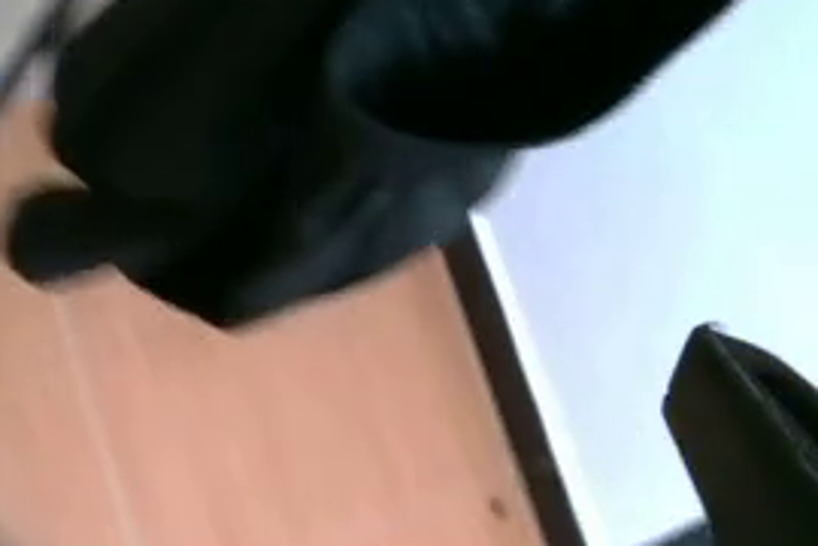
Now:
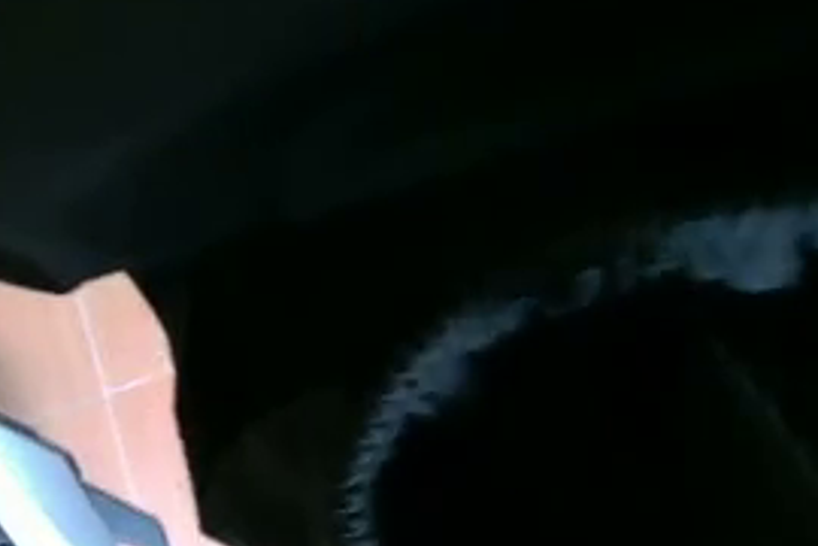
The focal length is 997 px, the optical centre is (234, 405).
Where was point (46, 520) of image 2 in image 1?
out of view
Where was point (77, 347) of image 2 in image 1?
out of view
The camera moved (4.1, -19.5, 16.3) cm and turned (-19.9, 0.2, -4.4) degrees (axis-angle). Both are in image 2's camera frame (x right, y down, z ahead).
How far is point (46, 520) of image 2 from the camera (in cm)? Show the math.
Match in image 1: out of view, so can't triangulate
Estimated depth: about 91.5 cm
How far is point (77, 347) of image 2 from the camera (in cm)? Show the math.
Match in image 1: out of view, so can't triangulate
Estimated depth: about 120.5 cm
